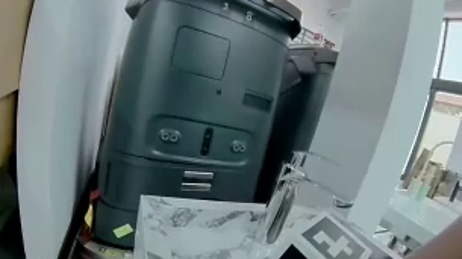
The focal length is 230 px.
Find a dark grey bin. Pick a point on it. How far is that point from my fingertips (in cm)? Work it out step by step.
Where the fingertips would meet: at (236, 258), depth ≈ 11.0 cm
Dark grey bin: at (200, 96), depth ≈ 64.9 cm
Forward = object depth - fingertip depth = 64.9 - 11.0 = 53.9 cm
Right of the fingertips ≈ -6.6 cm
Down from the fingertips ≈ -21.8 cm
Straight-line distance = √(forward² + right² + down²) = √(53.9² + (-6.6)² + (-21.8)²) = 58.5 cm
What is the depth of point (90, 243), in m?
0.700
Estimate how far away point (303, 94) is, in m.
1.013
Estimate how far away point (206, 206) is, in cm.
38.7
